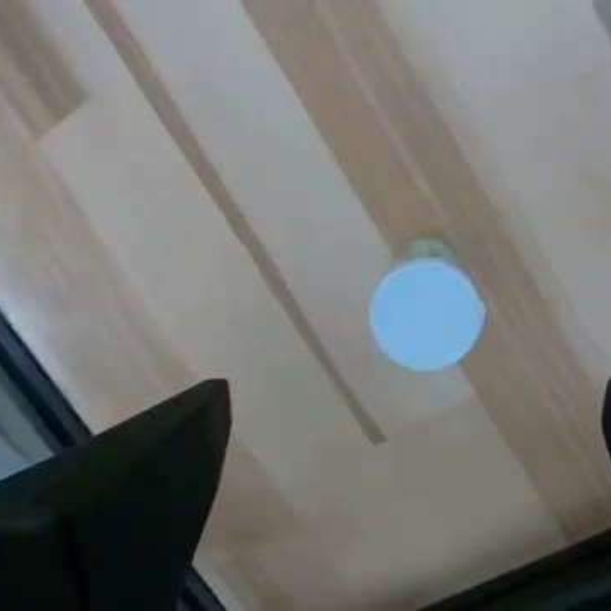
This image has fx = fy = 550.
how much the gripper must go left-right, up-down and front-back for touching the white-capped bottle, in meters? A rough figure will do. Count right and down and forward as positive. (0.00, -0.01, 0.02)
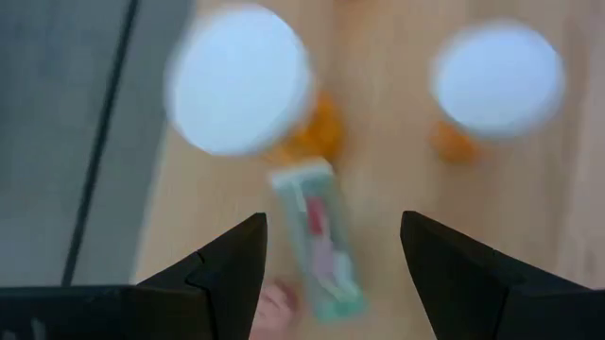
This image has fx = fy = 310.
how much the gripper must go left-right, up-down and front-back for touching the pale green bottle seen at 318,240, in meters? A rough figure will do. Positive means right and down and forward. (0.00, 0.02, 0.02)
